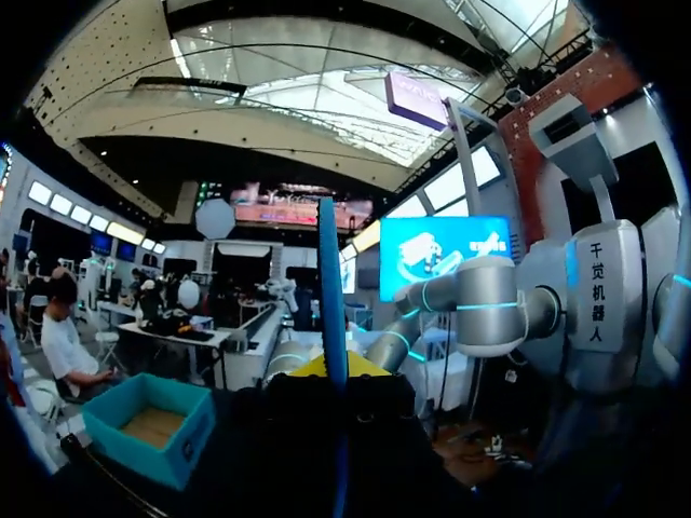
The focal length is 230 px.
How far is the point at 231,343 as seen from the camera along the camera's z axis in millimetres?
2236

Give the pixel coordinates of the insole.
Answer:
[332,281]

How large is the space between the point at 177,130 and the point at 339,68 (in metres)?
4.093

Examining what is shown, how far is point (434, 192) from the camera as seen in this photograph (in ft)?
11.668

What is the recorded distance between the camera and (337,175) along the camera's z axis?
6229mm

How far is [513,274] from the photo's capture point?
0.318m

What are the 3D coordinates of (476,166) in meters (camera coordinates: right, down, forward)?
(1.788, -1.313, 2.498)

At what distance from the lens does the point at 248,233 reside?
6354mm

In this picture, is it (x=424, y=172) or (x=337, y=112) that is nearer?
(x=337, y=112)

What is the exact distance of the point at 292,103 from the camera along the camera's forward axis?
14.148 ft

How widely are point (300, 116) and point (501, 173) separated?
4716 millimetres

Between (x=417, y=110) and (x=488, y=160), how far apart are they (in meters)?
1.326

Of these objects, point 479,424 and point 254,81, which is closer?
point 479,424

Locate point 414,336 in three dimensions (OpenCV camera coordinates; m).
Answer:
(0.201, 0.206, 0.610)

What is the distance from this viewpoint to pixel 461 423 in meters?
1.503

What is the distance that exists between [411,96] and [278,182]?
17.640ft

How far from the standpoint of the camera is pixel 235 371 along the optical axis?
2.164 metres

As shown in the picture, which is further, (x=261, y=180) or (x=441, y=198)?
(x=261, y=180)
